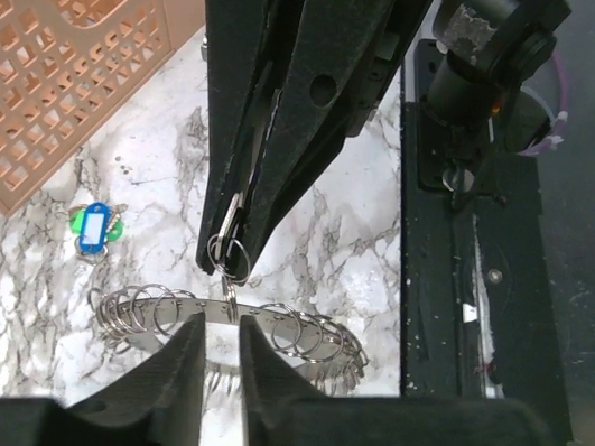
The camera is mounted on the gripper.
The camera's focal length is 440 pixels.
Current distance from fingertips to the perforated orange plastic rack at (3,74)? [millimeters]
294 mm
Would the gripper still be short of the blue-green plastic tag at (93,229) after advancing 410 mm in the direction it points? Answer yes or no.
no
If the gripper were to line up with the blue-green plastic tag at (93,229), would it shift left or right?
left
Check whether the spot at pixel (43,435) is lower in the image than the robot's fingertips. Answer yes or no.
yes
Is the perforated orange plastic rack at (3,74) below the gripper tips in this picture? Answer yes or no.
no
